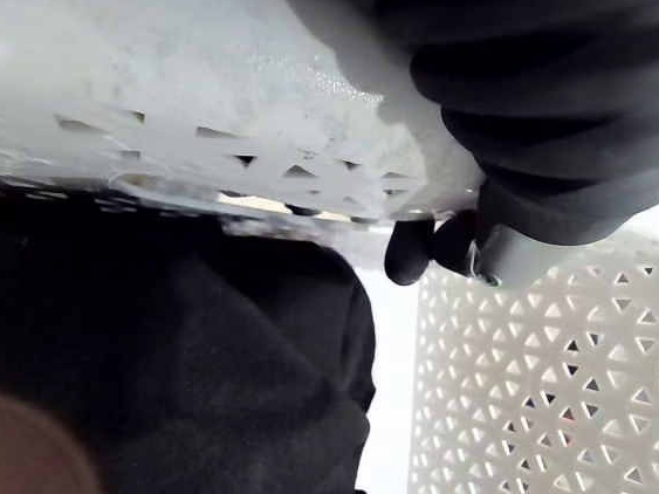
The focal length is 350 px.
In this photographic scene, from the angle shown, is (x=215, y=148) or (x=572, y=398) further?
(x=572, y=398)

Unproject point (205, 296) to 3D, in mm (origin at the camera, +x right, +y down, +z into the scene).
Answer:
(-34, 14, 99)

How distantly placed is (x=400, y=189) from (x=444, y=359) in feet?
0.505

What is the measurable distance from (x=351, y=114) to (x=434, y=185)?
34 millimetres

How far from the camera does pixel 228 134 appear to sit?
0.209ft

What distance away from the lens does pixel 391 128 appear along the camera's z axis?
6.4cm

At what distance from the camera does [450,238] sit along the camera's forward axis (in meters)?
0.115

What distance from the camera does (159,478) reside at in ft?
0.258

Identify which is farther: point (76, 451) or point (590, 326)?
point (590, 326)

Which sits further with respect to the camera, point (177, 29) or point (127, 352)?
point (127, 352)

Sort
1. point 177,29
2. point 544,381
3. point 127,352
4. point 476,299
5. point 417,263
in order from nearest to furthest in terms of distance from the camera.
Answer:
point 177,29 < point 127,352 < point 417,263 < point 544,381 < point 476,299

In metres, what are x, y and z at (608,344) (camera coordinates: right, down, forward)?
(0.114, 0.040, 0.139)

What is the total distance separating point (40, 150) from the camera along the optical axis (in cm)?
7.5

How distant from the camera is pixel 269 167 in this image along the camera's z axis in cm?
7.6

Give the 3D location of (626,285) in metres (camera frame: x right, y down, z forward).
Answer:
(0.119, 0.015, 0.137)

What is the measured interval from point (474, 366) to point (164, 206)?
170mm

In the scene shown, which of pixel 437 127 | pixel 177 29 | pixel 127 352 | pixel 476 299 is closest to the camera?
pixel 177 29

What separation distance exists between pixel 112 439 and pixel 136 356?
0.018 meters

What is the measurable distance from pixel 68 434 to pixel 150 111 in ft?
0.223

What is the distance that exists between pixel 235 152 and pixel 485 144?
1.81 inches

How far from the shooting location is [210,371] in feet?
0.307

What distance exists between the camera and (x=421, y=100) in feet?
0.193

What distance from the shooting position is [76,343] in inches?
3.29
